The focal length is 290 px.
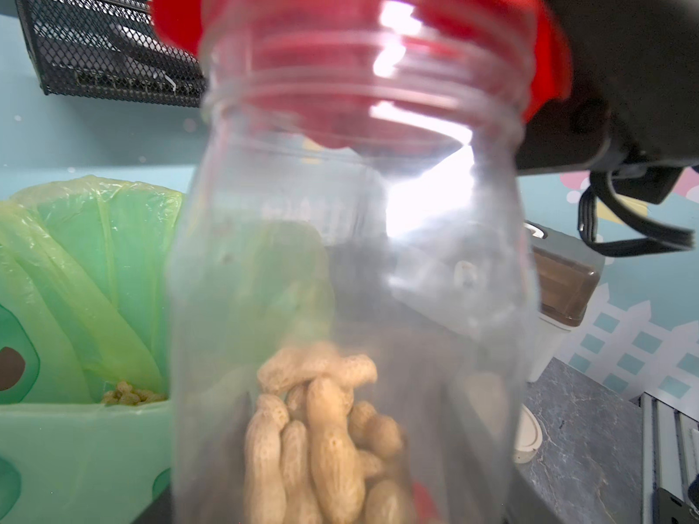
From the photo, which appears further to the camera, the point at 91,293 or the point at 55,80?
the point at 55,80

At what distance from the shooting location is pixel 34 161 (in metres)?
0.392

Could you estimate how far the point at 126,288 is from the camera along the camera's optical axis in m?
0.263

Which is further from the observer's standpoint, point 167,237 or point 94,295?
point 167,237

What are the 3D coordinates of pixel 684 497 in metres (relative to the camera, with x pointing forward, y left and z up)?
(0.404, -0.442, -0.291)

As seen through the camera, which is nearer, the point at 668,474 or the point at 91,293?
the point at 91,293

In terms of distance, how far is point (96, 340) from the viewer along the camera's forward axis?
0.776 ft

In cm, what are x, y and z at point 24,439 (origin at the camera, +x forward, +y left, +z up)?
(9.3, 10.4, -5.3)

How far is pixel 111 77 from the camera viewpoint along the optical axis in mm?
284

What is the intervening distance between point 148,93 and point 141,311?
219 millimetres

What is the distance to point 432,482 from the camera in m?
0.064

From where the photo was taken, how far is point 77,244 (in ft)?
0.734

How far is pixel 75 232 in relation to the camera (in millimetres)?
223

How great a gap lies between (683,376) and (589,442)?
0.237m

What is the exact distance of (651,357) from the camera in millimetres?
546

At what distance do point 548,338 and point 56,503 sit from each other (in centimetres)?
57.7

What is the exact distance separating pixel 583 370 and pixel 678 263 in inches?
9.74

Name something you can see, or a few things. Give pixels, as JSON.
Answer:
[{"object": "clear jar", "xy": [350, 271]}, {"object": "lid", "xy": [553, 66]}]
